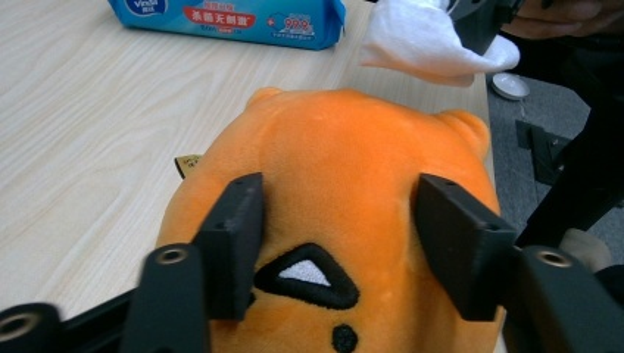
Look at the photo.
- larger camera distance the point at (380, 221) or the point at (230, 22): the point at (230, 22)
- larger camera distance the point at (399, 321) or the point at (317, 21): the point at (317, 21)
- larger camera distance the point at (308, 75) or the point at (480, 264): the point at (308, 75)
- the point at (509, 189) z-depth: 1.103 m
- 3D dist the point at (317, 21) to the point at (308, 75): 0.051 m
